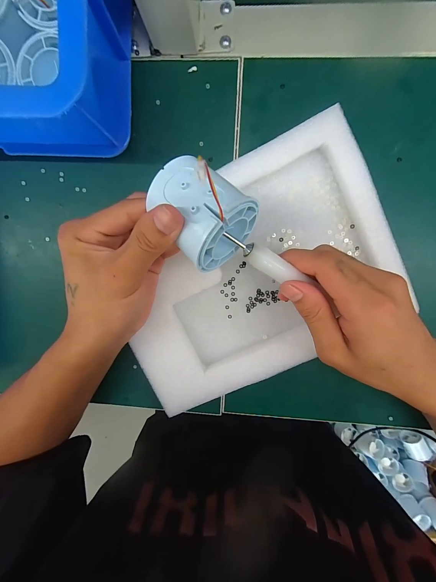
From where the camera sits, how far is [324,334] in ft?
0.537

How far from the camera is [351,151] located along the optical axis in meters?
0.194

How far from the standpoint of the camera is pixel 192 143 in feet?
0.755

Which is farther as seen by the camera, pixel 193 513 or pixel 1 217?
pixel 1 217

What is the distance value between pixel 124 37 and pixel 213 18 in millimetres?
80

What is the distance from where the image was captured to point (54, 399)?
19.9 centimetres

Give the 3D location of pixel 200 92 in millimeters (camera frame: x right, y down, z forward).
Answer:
(-16, -185, 224)

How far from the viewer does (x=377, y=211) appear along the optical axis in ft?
0.655

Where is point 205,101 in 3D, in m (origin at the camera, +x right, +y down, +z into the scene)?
(-0.012, -0.177, 0.225)

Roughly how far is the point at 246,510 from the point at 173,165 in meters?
0.265

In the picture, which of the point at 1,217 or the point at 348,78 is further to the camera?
the point at 1,217

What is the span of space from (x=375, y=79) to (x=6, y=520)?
0.464 meters

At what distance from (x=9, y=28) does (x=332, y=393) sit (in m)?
0.413

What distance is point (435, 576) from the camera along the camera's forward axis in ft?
0.543

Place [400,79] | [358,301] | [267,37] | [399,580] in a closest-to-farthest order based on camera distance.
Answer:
[358,301] → [399,580] → [400,79] → [267,37]

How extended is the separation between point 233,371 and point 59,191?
0.821ft

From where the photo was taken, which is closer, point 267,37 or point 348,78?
point 348,78

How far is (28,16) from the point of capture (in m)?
0.171

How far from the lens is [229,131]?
0.226 m

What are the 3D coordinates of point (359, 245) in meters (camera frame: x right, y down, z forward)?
(0.129, -0.041, 0.219)

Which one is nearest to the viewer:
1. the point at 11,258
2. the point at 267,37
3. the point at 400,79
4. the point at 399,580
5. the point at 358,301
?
the point at 358,301

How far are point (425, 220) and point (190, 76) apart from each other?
10.14 inches

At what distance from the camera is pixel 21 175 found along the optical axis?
0.799 feet
